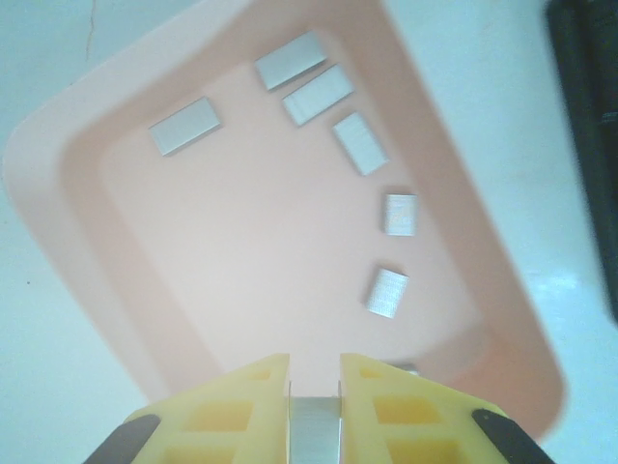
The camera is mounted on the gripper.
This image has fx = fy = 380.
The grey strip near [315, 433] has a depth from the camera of 9 centimeters.
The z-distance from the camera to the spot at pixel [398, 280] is 16 centimeters.
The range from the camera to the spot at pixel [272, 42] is 15 centimeters.
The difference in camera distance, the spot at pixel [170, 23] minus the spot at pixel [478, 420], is 5 centimeters.
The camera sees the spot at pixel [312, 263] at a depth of 17 centimeters.
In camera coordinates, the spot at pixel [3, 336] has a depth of 17 centimeters.
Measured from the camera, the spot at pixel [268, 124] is 15 centimeters away.
